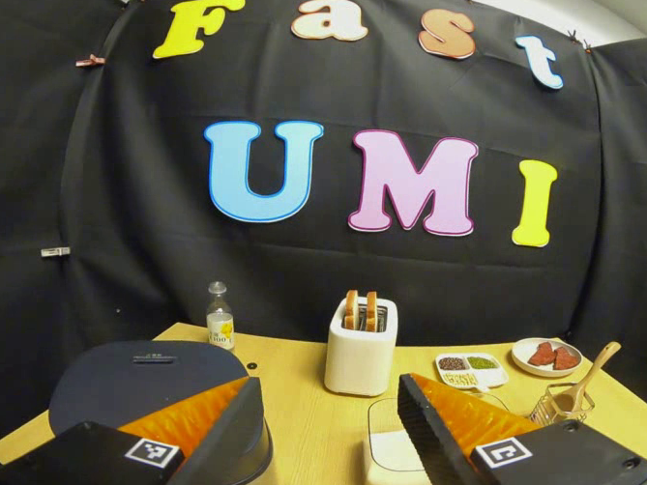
Would you say the small bottle seen at <219, 320> lies more than 40 centimetres from where the camera is? Answer yes or no.
yes
Would you say the plate seen at <548, 356> lies more than 30 centimetres from where the camera is? Answer yes or no.
yes
Would you say the white toaster seen at <361, 349> lies more than 36 centimetres from where the camera is? Answer yes or no.
yes
Would you say the spot at pixel <470, 457> lies more than 3.4 centimetres from where the camera is? Answer yes or no.
yes
Would you say the spot at pixel <377, 44> lies more than 50 centimetres from where the camera is? Answer yes or no.
yes
Would you say the spot at pixel <346, 318> lies more than 100 centimetres from where the camera is? Answer yes or no.
no
I want to know how far the spot at pixel <321, 303> is from the camera. Answer in cm. No need to be exact.
81 centimetres
